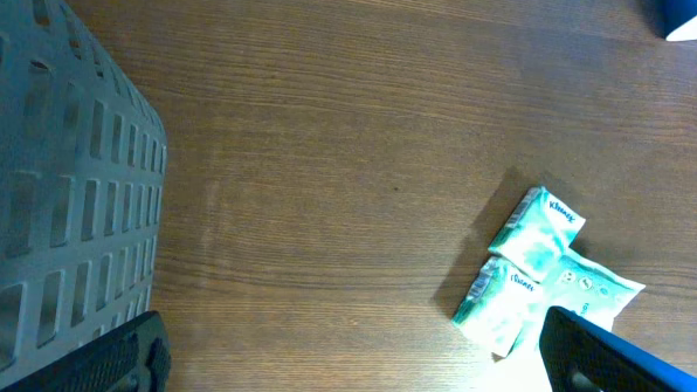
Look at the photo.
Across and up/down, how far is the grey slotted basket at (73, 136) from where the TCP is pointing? left 0.111 m and up 0.028 m
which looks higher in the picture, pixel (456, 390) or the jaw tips the jaw tips
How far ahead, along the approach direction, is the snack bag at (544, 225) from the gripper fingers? approximately 0.227 m
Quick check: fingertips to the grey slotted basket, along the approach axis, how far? approximately 0.072 m
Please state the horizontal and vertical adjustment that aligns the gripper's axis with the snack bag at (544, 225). right 0.171 m and down 0.103 m
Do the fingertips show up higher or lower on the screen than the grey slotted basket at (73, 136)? lower
